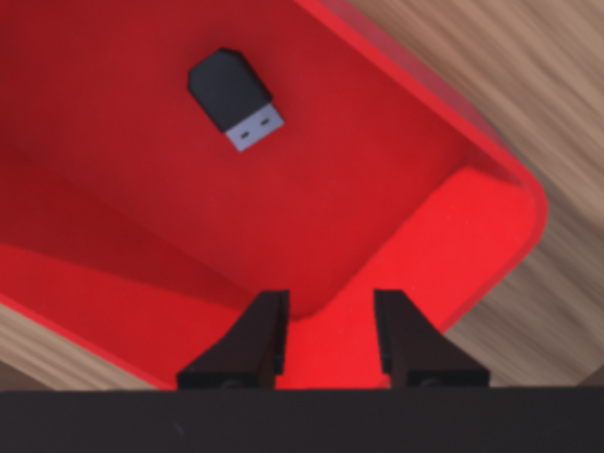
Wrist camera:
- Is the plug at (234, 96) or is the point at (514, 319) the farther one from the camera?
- The point at (514, 319)
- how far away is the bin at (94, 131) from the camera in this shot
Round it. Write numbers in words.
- Twenty-six centimetres
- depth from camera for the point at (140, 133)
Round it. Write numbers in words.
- Twenty-six centimetres
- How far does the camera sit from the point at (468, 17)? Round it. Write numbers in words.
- Twenty-four centimetres
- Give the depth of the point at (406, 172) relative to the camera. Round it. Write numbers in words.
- Twenty-seven centimetres
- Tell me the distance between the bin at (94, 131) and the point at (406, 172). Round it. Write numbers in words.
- Fifteen centimetres
